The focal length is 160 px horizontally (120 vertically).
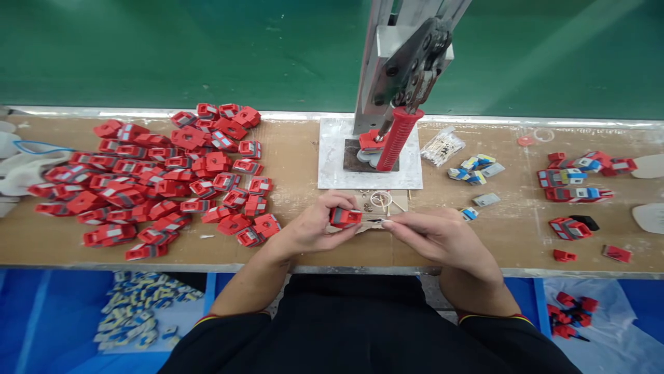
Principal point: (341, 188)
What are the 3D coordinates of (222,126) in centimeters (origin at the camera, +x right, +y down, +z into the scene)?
(-22.1, -15.3, 30.2)

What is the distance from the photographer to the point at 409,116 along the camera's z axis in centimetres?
13.1

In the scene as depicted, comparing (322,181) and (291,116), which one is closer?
(322,181)

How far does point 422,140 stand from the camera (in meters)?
0.341

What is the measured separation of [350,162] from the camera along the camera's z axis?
0.288m

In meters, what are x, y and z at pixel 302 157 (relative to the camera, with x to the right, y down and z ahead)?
(-0.080, -0.083, 0.333)

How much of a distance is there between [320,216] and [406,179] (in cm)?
20.8

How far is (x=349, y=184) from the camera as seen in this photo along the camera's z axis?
1.003 ft

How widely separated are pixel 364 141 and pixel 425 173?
17.5cm

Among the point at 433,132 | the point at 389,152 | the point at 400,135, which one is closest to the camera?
the point at 400,135

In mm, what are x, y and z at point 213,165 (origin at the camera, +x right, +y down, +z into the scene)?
(-238, -54, 302)

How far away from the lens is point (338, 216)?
0.192 m

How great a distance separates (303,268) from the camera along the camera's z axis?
1.001 ft

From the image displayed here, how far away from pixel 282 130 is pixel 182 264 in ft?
1.286

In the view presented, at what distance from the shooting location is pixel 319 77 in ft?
1.230

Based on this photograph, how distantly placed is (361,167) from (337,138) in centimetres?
10.0

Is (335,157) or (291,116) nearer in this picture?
(335,157)

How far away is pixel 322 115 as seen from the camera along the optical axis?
0.352 metres

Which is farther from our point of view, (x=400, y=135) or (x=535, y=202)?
(x=535, y=202)

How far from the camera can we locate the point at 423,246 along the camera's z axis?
16.6 cm

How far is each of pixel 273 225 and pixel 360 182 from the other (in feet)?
0.618

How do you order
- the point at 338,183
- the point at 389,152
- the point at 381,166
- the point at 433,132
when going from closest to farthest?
1. the point at 389,152
2. the point at 381,166
3. the point at 338,183
4. the point at 433,132

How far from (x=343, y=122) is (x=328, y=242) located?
0.296 m
